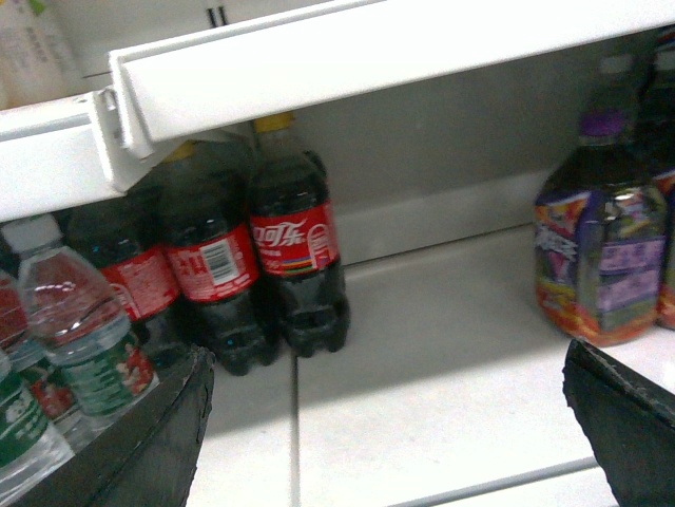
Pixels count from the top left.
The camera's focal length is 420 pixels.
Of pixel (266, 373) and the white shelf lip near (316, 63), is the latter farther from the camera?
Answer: No
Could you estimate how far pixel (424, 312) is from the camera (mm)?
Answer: Pixel (424, 312) is at a depth of 476 millimeters.
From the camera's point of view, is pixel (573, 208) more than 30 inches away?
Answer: No
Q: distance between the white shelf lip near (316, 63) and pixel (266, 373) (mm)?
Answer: The vector from the white shelf lip near (316, 63) to pixel (266, 373) has a length of 355 millimeters.
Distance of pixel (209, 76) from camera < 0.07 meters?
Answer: No
